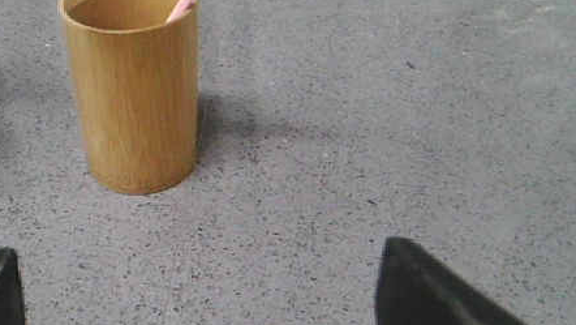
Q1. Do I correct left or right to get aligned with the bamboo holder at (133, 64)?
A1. Left, judging by the image.

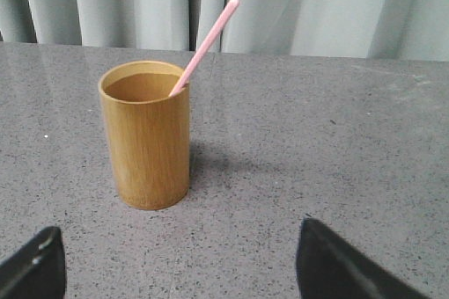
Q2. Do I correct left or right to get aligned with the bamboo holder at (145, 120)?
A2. Left, judging by the image.

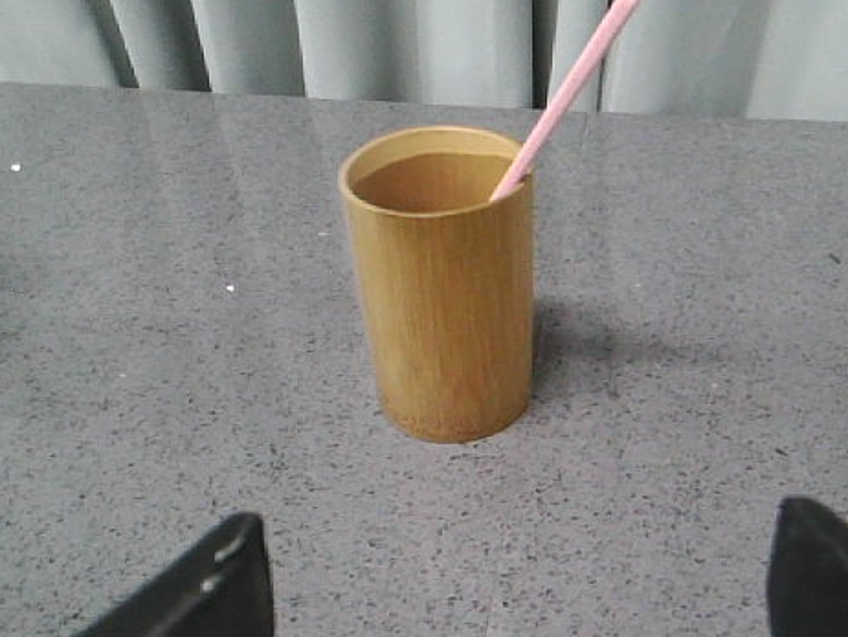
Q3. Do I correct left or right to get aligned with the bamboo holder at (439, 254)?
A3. Left, judging by the image.

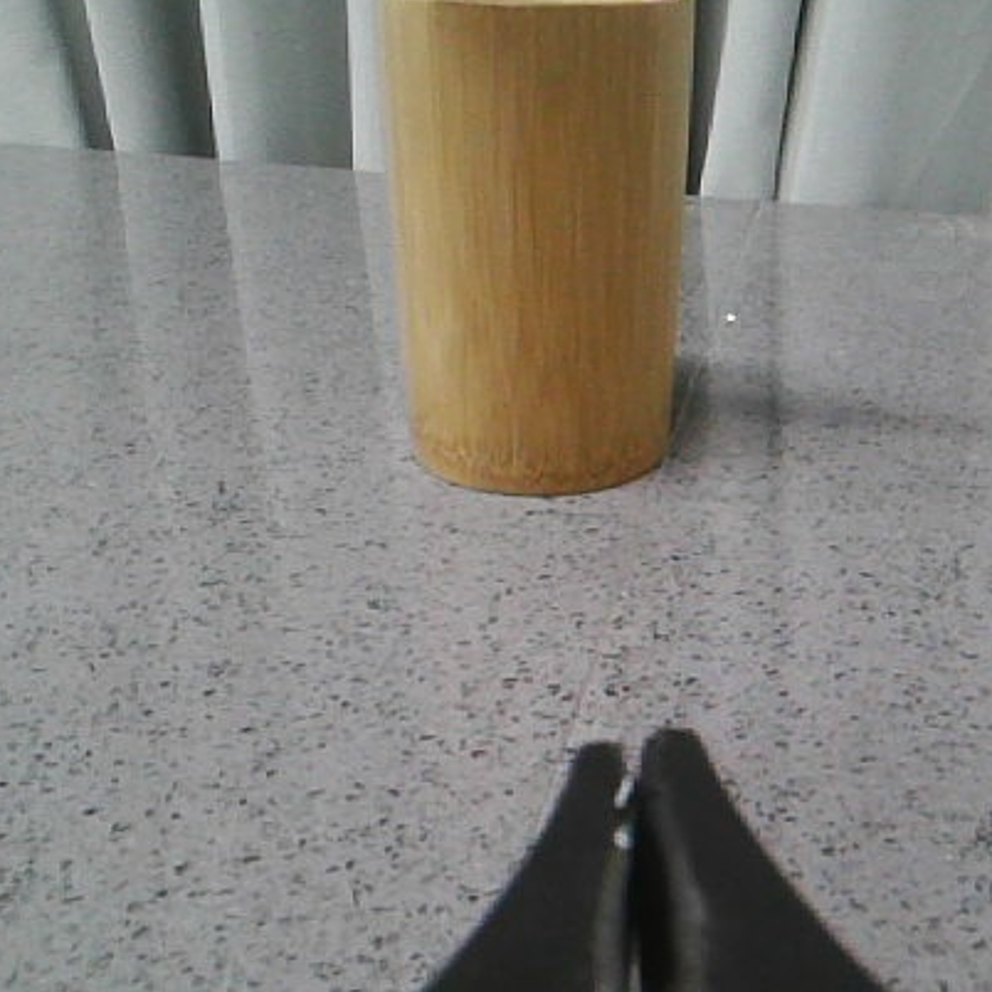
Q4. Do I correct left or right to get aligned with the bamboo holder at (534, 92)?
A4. Left, judging by the image.

